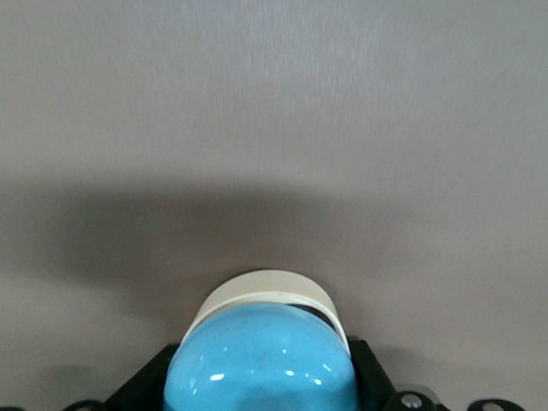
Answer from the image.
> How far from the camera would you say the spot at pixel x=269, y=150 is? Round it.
14 cm
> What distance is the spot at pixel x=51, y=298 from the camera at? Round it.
14 cm
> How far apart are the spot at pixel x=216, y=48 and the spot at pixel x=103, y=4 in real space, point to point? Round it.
4 cm
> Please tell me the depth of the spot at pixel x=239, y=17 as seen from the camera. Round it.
13 cm
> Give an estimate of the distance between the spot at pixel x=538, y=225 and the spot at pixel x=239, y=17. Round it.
13 cm
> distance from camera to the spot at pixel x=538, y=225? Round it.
15 cm
